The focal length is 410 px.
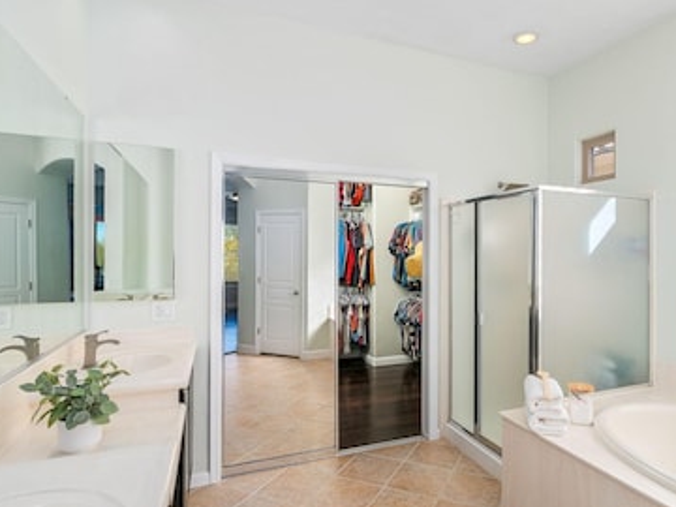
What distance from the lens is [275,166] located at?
262 centimetres

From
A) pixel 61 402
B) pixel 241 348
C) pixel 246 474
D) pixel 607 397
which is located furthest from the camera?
pixel 241 348

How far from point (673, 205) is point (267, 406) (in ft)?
9.73

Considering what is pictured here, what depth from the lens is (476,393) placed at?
9.23 feet

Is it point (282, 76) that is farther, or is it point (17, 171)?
point (282, 76)

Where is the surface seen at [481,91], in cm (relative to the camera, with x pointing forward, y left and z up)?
(298, -114, 125)

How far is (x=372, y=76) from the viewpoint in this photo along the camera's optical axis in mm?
2780

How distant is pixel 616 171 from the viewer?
2.51m

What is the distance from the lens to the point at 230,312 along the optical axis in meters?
3.79

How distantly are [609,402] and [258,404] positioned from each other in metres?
2.26

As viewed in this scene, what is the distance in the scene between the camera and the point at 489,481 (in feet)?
7.65

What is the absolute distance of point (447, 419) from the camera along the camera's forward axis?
9.65ft

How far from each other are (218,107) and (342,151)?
2.52ft

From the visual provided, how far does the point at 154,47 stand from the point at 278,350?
227cm

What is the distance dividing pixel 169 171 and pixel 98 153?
34 centimetres

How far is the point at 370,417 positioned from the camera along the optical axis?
10.1 ft

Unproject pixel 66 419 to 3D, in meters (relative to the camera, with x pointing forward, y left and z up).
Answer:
(1.33, 0.74, -0.47)

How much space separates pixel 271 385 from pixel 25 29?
2.47 m

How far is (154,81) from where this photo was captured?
98.1 inches

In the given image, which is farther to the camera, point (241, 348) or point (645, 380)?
point (241, 348)

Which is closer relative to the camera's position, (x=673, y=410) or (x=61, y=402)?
(x=61, y=402)

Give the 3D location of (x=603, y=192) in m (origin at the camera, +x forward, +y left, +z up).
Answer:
(2.27, -1.66, 0.38)

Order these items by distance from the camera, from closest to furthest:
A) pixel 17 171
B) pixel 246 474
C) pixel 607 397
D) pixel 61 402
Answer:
pixel 61 402
pixel 17 171
pixel 607 397
pixel 246 474
